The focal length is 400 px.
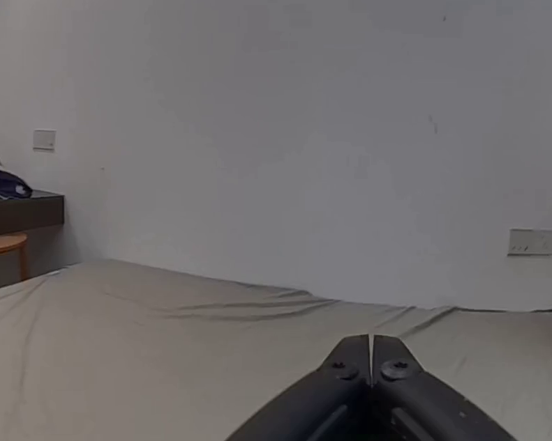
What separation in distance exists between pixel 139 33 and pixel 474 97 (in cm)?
141.4

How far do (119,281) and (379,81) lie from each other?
3.942ft

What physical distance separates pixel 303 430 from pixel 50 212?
1956 millimetres

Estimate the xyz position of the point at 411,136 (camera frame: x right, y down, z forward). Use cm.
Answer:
(45.9, -28.6, 127.7)

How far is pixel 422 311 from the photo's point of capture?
1272mm

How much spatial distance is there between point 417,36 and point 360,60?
8.89 inches

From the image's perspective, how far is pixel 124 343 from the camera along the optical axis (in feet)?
3.23

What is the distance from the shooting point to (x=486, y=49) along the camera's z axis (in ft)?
3.77

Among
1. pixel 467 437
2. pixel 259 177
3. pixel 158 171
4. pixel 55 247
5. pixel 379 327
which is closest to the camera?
pixel 467 437

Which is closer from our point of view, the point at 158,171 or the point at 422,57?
the point at 422,57

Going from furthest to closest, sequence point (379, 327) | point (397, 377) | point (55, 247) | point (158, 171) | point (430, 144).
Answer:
point (55, 247) > point (158, 171) > point (430, 144) > point (379, 327) > point (397, 377)

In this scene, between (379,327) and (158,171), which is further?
(158,171)

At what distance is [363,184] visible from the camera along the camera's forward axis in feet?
4.43

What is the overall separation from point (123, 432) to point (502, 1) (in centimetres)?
166.2

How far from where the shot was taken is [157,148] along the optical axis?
159.3 cm

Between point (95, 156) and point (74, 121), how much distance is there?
8.77 inches

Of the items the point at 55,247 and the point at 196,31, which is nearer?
the point at 196,31

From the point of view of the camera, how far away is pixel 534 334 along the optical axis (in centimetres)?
101.5

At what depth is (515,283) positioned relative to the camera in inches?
48.10

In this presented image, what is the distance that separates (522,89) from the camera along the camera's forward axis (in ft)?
3.70

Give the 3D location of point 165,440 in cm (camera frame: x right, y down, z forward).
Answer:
(-21.6, 39.0, 64.0)

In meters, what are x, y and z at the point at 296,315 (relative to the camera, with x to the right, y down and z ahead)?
(0.058, 0.305, 1.253)

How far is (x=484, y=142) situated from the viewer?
1198 millimetres
